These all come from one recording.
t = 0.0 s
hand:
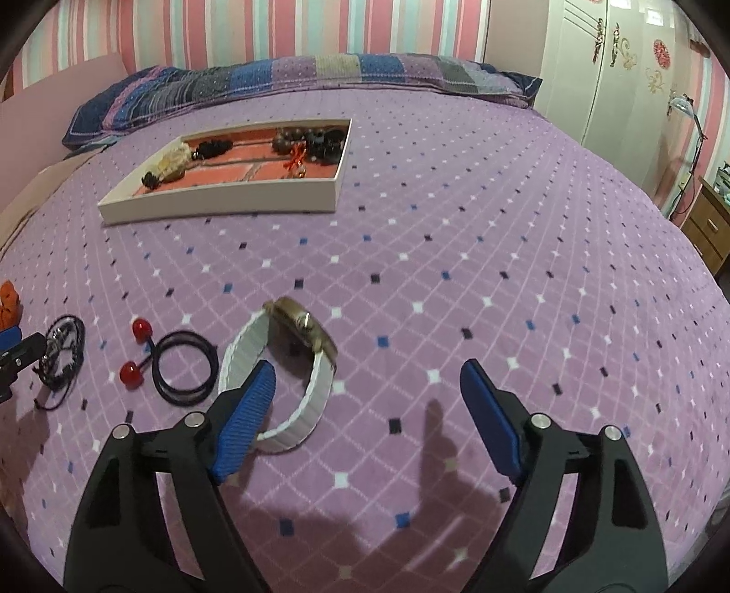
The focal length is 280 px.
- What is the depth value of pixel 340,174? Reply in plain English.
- About 267 mm.
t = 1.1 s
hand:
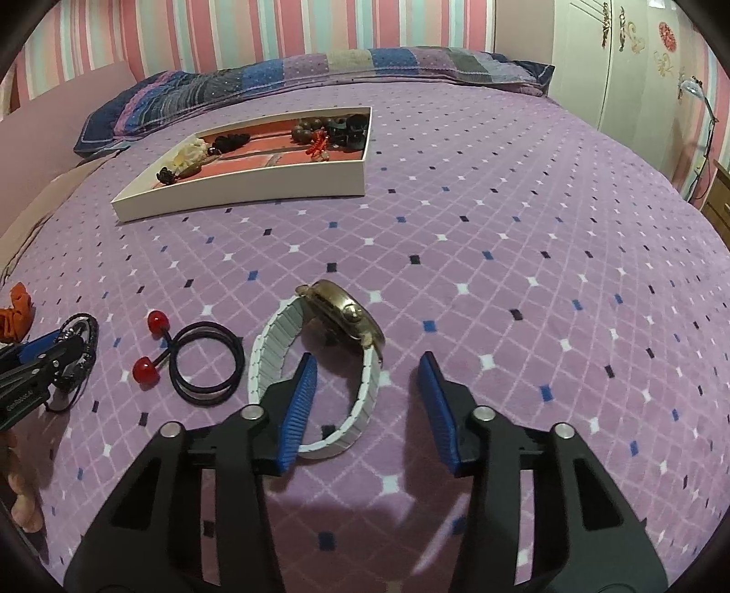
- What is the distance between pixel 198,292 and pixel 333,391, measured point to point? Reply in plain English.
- Straight line: 117 mm.
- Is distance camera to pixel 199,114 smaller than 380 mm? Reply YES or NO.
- NO
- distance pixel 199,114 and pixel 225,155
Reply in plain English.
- Best guess: 741 mm.
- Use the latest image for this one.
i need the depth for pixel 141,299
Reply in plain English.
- It's 166 mm away.
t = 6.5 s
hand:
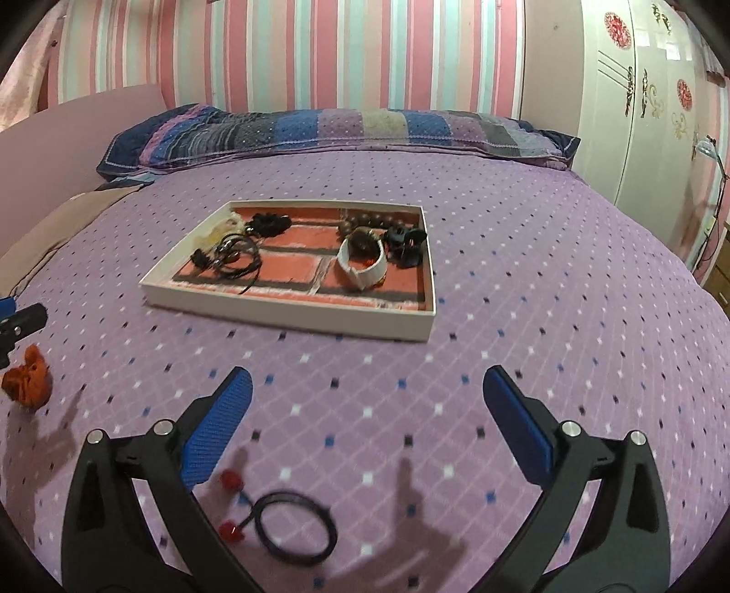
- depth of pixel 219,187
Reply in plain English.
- Somewhere near 636 mm.
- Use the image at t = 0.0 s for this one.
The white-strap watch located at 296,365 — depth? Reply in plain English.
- Roughly 151 mm from the viewpoint.
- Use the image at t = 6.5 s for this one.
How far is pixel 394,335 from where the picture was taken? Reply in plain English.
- Maybe 245 mm.
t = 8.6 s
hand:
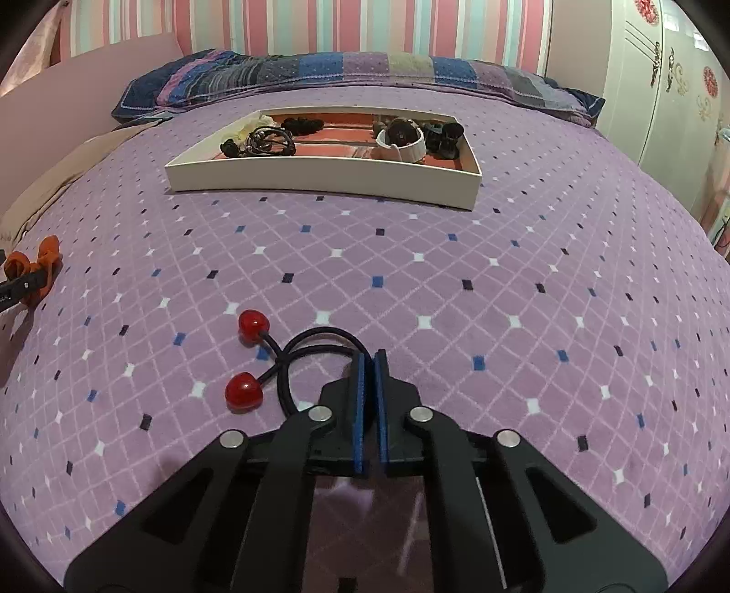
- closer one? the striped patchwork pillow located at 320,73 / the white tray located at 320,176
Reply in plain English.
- the white tray
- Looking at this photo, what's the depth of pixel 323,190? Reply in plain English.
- It's about 237 mm away.
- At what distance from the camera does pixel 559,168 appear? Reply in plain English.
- 333 mm, roughly.
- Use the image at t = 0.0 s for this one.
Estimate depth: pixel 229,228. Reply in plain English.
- 240 mm or so.
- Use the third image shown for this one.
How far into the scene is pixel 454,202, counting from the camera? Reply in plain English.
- It's about 513 mm away.
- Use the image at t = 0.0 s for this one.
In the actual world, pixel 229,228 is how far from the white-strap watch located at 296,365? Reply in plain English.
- approx 161 mm
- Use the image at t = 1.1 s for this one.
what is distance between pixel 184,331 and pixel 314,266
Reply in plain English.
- 92 mm or so.
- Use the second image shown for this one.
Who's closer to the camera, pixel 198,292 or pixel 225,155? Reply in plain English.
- Closer: pixel 198,292
